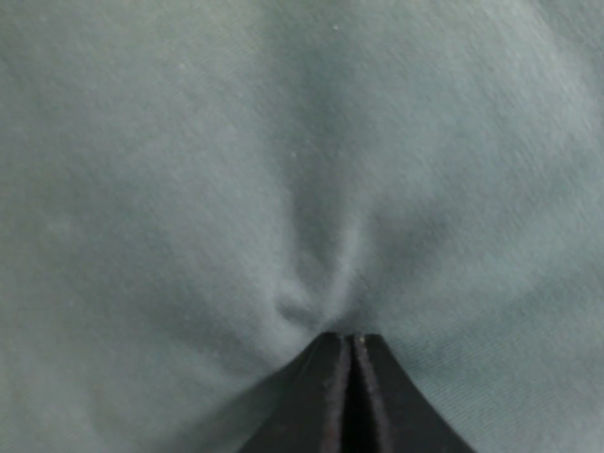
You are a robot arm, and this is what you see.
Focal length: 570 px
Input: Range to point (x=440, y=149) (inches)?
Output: 4.0 in
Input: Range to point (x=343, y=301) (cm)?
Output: 10.8 cm
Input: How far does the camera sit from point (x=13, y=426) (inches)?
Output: 4.4 in
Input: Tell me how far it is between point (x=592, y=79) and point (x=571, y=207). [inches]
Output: 0.9 in
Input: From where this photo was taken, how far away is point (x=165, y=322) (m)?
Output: 0.106 m
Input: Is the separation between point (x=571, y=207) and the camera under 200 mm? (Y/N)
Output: Y
